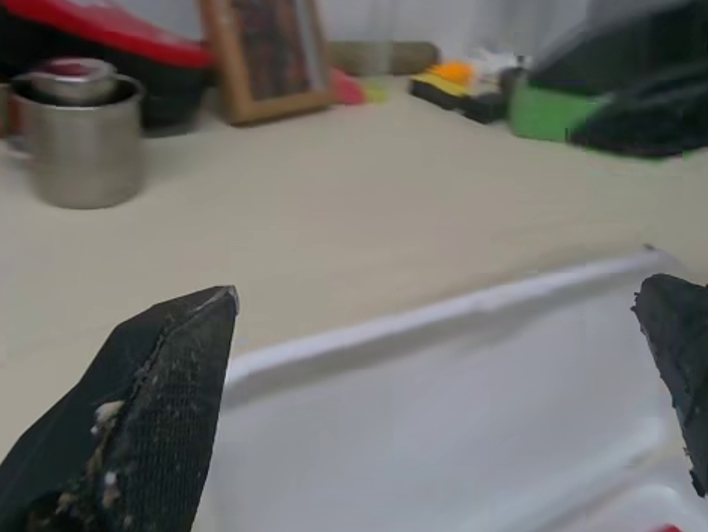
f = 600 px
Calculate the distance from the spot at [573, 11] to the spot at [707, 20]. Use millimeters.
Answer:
752
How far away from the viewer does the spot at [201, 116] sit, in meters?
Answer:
0.55
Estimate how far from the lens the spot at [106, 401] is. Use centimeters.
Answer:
7
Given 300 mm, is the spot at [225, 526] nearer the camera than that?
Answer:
Yes
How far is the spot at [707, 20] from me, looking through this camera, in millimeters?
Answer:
201
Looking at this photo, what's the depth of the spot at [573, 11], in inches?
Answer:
34
